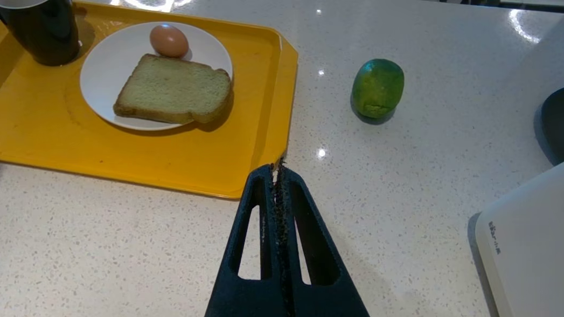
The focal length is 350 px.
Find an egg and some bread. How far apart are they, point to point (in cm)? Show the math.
Egg: pixel (168, 40), depth ≈ 46.6 cm
Bread: pixel (172, 90), depth ≈ 43.5 cm
Offset across the image ≈ 7.9 cm
Depth offset = 46.6 − 43.5 = 3.1 cm
Straight-line distance = √(offset across the image² + depth offset²) = √(7.9² + 3.1²) = 8.5 cm
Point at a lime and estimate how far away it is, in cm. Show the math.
Position in the image: (378, 87)
Edge pixels: (367, 118), (387, 59)
Apparent span = √((387 − 367)² + (118 − 59)²) = 62 px
True span ≈ 7.5 cm
Distance = focal length × true span / apparent span = 350 × 7.5 / 62 = 42.3 cm
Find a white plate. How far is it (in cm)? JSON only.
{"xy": [106, 75], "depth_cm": 46.6}
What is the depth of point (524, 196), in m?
0.31
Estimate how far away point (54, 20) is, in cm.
43.0
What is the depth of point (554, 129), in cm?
45.8
